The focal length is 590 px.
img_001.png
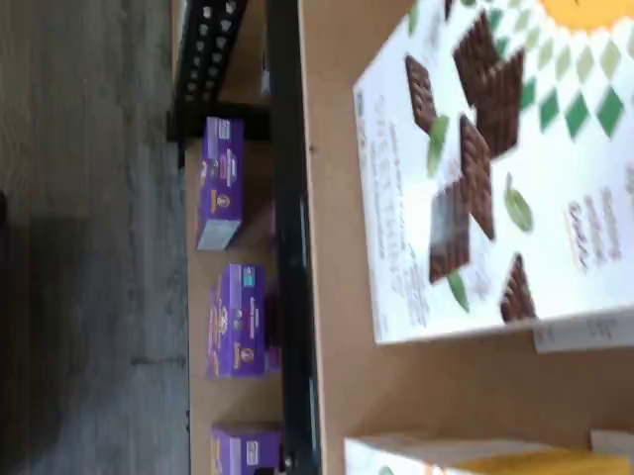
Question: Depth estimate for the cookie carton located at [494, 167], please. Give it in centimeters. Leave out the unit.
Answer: 19.9

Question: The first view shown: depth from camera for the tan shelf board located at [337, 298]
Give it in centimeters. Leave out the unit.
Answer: 30.2

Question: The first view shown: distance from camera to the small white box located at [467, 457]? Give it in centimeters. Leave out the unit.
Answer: 20.3

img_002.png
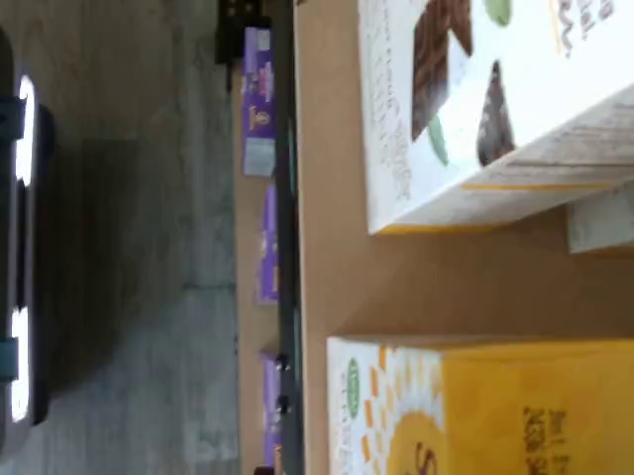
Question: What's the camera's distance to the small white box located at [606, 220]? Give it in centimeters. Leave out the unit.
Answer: 24.7

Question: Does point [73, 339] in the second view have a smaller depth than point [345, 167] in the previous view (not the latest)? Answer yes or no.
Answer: No

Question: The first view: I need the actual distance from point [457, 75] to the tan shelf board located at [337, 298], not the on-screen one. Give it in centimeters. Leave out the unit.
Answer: 12.7

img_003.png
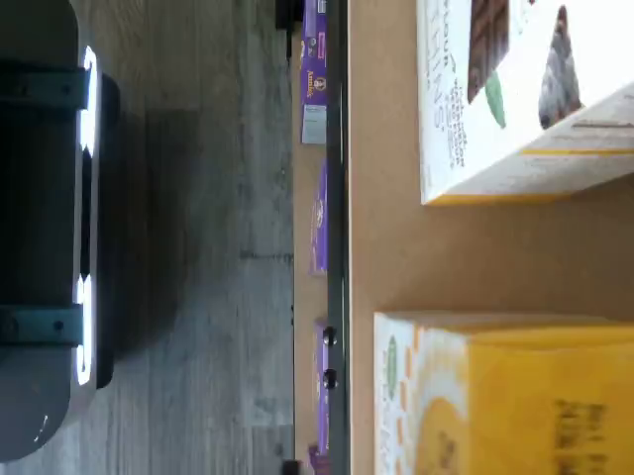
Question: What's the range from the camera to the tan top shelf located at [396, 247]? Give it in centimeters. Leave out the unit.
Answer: 24.2

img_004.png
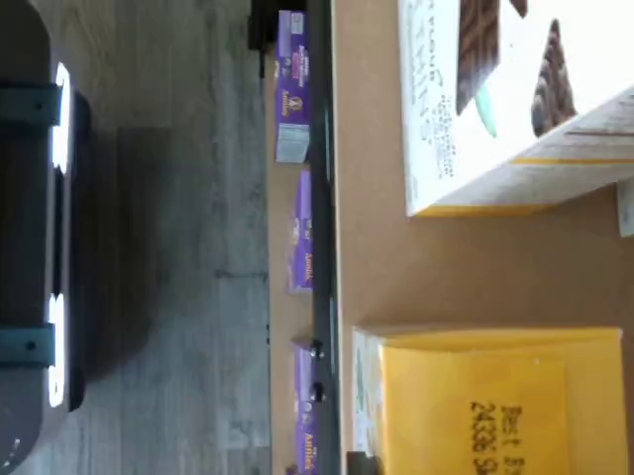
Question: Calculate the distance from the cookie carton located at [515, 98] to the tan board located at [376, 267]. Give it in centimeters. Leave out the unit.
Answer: 11.1

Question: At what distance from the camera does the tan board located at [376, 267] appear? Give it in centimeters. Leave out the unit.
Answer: 24.5

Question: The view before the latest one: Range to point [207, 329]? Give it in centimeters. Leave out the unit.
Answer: 94.8

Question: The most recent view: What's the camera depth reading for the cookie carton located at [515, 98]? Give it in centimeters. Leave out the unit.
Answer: 14.6

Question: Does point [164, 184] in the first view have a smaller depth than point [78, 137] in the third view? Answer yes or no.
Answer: No

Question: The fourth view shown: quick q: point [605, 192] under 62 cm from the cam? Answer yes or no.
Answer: Yes

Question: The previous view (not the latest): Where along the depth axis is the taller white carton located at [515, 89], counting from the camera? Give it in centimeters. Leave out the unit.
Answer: 14.5

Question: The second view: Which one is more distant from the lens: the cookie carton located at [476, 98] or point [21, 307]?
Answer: point [21, 307]

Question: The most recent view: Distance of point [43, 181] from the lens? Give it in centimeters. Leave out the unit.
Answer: 61.5

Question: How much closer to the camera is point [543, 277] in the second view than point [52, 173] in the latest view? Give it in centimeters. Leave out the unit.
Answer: 35.8

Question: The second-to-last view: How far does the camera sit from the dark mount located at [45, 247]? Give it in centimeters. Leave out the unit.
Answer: 61.5

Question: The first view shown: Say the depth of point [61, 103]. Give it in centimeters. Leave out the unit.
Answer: 101.0

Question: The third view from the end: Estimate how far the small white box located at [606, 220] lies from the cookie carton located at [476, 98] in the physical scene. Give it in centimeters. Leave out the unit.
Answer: 12.8

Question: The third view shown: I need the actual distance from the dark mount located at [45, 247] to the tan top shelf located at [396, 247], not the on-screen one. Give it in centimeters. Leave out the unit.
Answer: 48.9

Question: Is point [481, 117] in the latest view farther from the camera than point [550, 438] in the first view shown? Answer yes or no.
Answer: No

